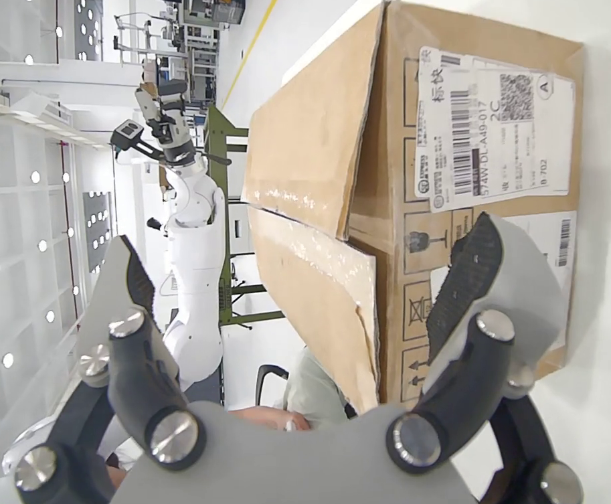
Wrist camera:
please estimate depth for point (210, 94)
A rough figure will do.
506 centimetres.

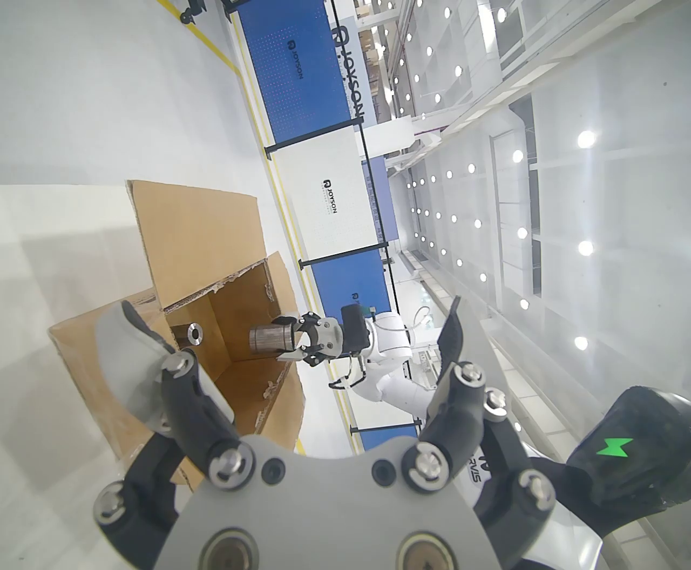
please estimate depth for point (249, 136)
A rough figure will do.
260 centimetres.

